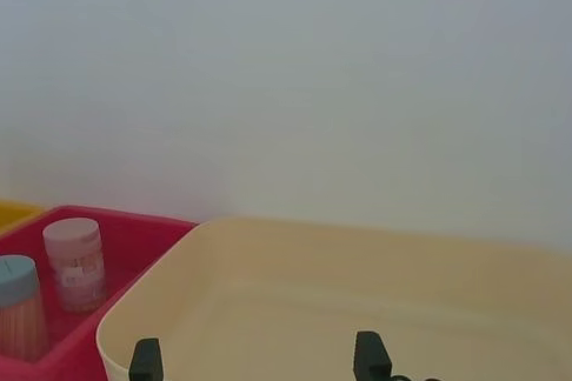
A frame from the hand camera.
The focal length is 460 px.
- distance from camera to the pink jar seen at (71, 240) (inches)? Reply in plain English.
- From the lens, the pink jar seen at (71, 240) is about 15.9 in away.
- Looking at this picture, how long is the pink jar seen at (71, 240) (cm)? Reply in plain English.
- The overall length of the pink jar seen at (71, 240) works out to 8.9 cm.
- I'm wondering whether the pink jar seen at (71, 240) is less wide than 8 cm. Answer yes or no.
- yes
